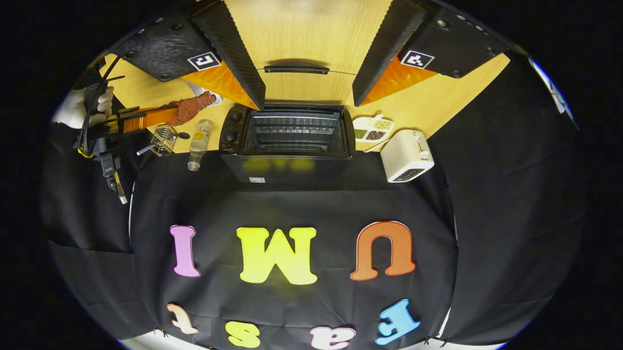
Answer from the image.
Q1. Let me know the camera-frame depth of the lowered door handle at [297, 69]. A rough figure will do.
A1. 33 centimeters from the camera.

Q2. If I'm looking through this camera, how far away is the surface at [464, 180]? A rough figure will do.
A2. Looks like 63 centimeters.

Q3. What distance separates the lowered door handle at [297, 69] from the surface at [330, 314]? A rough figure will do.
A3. Approximately 100 centimeters.

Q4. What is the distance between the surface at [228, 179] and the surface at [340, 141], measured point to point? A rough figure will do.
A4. Around 54 centimeters, point to point.

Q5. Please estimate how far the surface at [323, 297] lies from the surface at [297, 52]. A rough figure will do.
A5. roughly 96 centimeters

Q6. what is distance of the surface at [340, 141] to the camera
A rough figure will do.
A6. 49 centimeters.

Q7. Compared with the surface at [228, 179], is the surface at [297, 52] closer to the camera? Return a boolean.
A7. true

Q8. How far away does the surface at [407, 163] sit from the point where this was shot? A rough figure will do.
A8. Looks like 55 centimeters.

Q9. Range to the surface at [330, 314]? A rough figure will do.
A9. It's 60 centimeters away.

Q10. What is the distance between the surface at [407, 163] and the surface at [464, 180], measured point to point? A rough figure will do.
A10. approx 39 centimeters

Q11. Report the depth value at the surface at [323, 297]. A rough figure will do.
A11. Maybe 63 centimeters.

